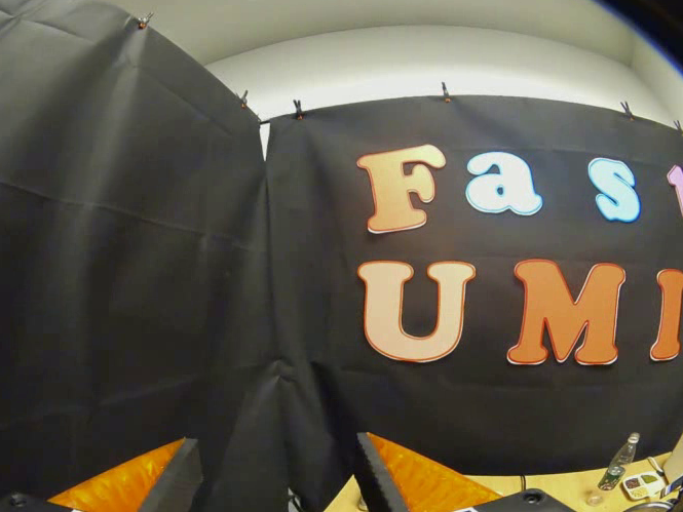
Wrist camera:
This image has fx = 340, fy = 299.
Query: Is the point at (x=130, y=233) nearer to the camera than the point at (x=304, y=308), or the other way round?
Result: The point at (x=130, y=233).
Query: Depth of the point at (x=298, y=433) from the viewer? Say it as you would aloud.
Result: One hundred centimetres.
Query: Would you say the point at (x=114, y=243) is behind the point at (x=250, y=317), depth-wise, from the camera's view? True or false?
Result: False.
